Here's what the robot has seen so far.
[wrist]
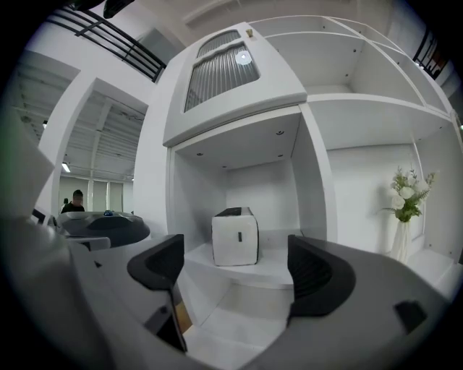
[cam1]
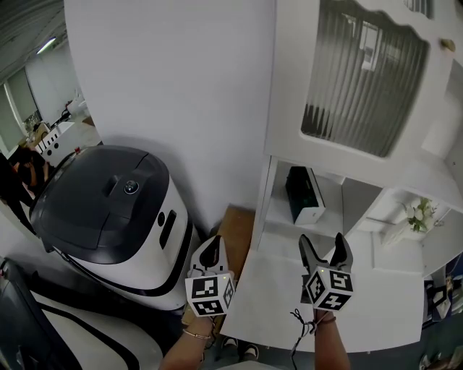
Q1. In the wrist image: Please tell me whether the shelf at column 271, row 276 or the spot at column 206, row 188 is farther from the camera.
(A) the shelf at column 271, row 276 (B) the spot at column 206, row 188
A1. (B) the spot at column 206, row 188

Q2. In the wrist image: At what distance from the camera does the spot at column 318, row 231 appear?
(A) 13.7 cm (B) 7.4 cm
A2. (A) 13.7 cm

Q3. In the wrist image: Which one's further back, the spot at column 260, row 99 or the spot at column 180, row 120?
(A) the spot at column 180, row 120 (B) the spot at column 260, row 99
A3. (A) the spot at column 180, row 120

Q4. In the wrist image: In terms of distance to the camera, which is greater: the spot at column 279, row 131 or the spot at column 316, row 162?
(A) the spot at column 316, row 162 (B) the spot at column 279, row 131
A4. (B) the spot at column 279, row 131

